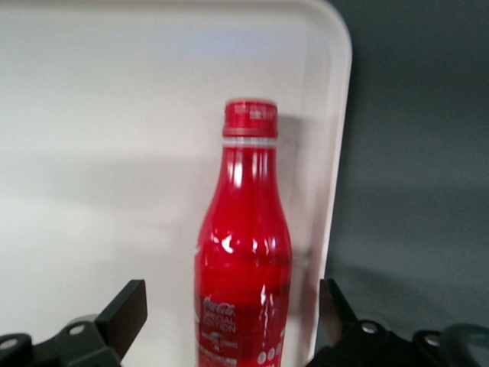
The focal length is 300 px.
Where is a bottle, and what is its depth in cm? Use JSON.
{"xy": [242, 252], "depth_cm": 14.9}
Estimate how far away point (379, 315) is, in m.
0.183
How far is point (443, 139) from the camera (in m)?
0.167
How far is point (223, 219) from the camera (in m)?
0.154
